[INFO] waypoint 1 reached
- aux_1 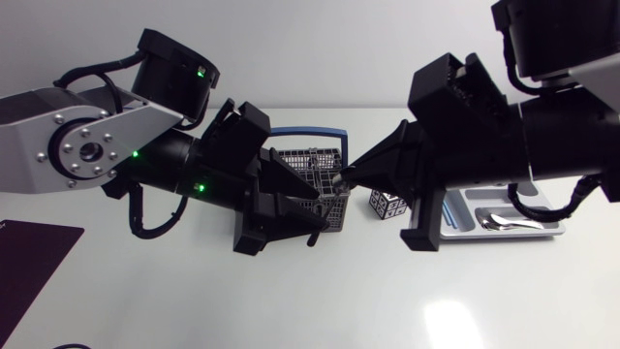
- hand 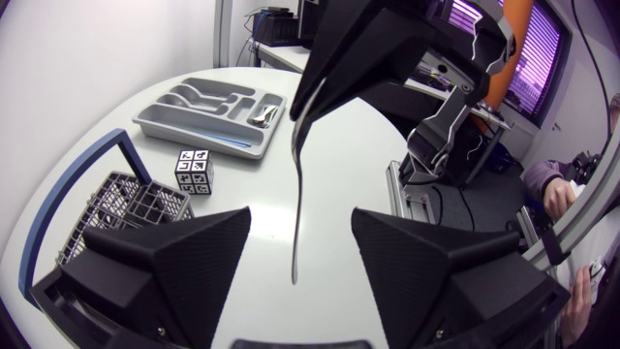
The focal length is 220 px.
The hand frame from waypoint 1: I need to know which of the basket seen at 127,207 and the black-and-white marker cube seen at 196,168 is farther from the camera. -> black-and-white marker cube
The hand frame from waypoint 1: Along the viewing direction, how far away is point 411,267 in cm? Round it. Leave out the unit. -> 5
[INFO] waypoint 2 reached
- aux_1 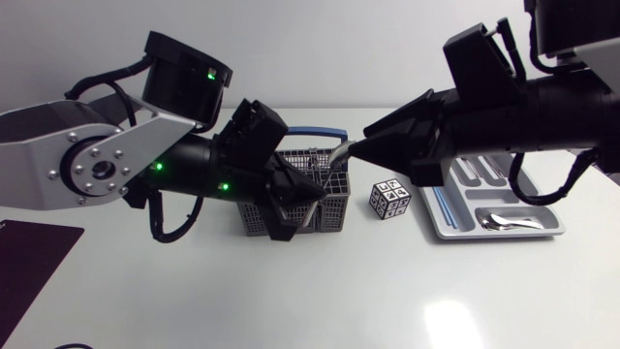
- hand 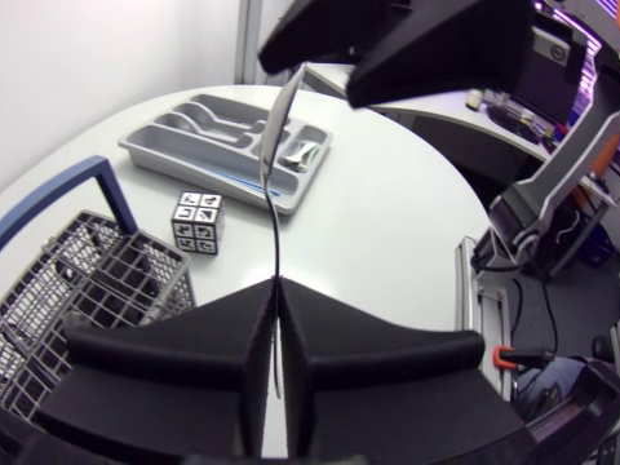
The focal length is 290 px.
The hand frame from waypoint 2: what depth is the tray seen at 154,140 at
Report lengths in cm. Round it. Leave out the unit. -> 52
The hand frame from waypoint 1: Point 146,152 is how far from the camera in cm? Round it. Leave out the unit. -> 43
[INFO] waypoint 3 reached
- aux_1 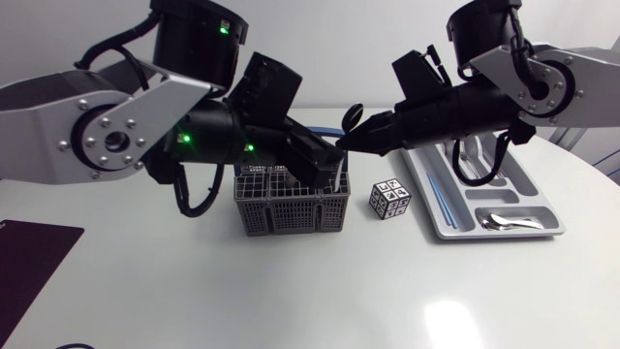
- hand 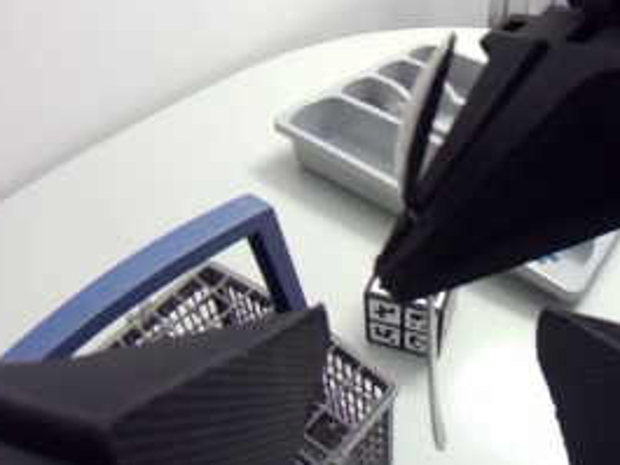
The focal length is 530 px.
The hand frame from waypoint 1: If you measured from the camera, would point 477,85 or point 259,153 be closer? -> point 477,85
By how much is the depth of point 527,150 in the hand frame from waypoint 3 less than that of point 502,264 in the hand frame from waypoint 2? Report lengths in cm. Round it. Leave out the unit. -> 24
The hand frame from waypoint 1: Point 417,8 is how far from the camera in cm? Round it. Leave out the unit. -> 9
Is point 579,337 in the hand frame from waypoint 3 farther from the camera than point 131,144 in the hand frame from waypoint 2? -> no
